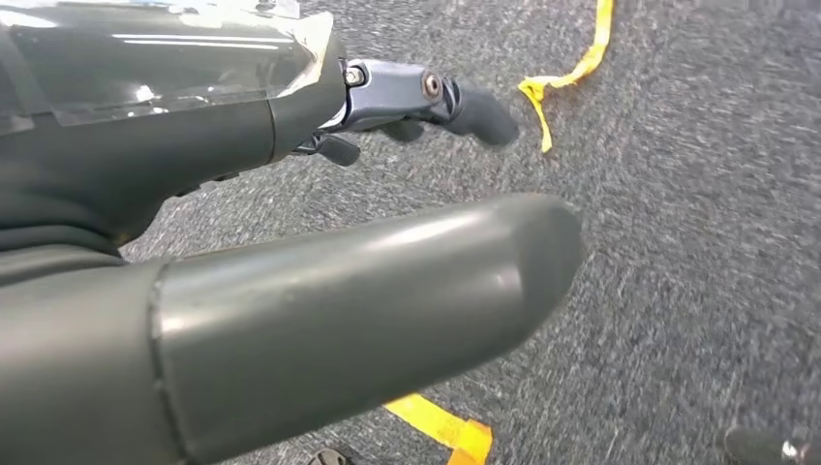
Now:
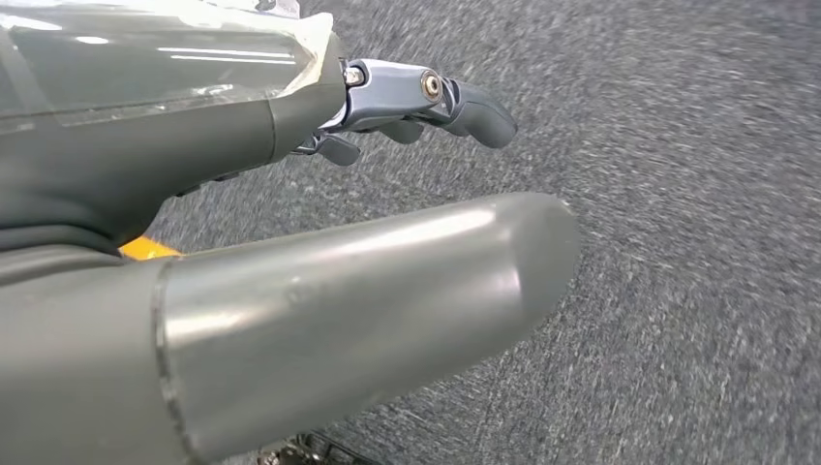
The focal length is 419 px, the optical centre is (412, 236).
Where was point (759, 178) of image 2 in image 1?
out of view
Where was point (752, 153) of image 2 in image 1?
out of view
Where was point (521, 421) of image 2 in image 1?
out of view
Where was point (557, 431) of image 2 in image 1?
out of view
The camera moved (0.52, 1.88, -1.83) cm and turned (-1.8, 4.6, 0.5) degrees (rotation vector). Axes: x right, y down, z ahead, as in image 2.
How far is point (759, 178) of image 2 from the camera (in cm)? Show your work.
Same point in image 1: out of view, so can't triangulate
Depth ~ 37.2 cm
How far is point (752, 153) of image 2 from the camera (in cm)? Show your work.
Same point in image 1: out of view, so can't triangulate
Depth ~ 37.8 cm
